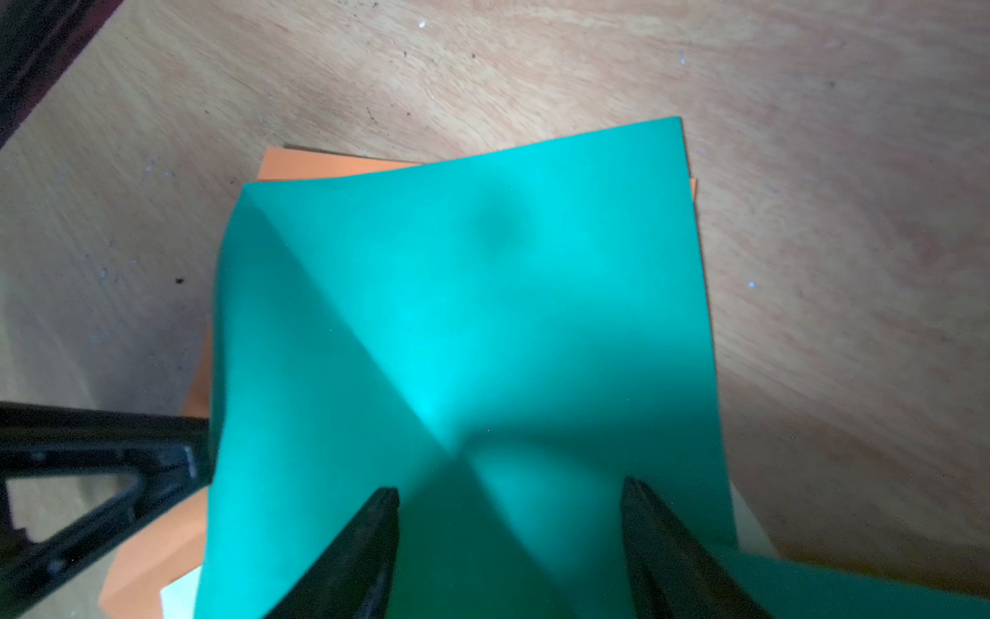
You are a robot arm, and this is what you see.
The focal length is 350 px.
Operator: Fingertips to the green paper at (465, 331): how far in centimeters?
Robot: roughly 5.0 cm
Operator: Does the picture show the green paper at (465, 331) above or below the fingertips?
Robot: above
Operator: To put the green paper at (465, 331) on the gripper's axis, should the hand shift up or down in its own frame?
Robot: up
